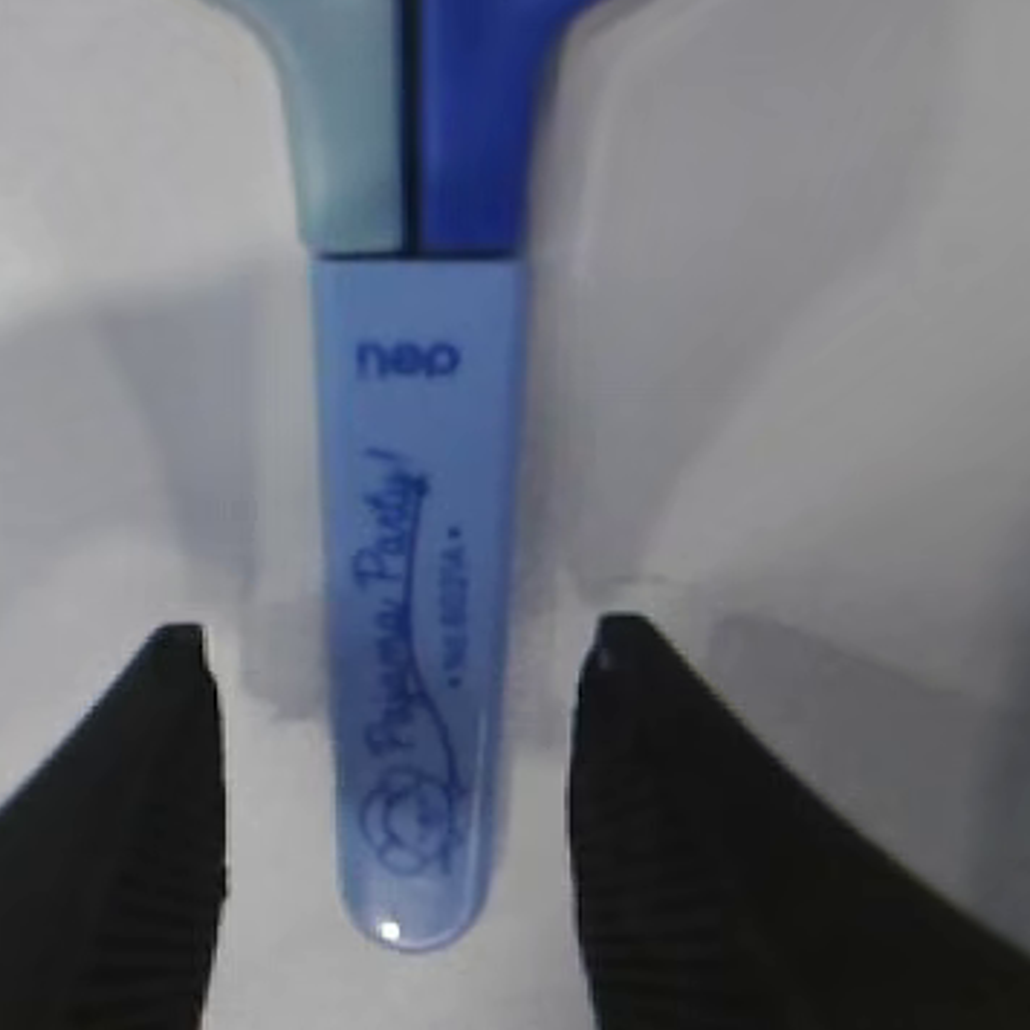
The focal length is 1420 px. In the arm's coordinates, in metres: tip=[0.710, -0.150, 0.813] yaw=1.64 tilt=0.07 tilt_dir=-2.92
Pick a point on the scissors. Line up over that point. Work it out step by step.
Scissors: at (415, 302)
Going straight down, the gripper lands at: (391, 625)
Gap right in the picture ≈ 0.002 m
Gap up in the picture ≈ 0.029 m
Picture right, in the arm's axes = (cos(yaw), sin(yaw)) = (cos(1.64), sin(1.64)) = (-0.069, 0.998)
Picture up, in the arm's axes = (-sin(yaw), cos(yaw)) = (-0.998, -0.069)
Move = gap right * picture right + gap up * picture up = 0.002 * (-0.069, 0.998) + 0.029 * (-0.998, -0.069) = (-0.029, 0.000) m
Goal = tip + move = (0.710, -0.150) + (-0.029, 0.000) = (0.681, -0.150) m
Distance to move = sqrt((-0.029)^2 + 0.000^2) = 0.029 m
Already lined up (within 0.02 m)? 0.029 >= 0.02, so no
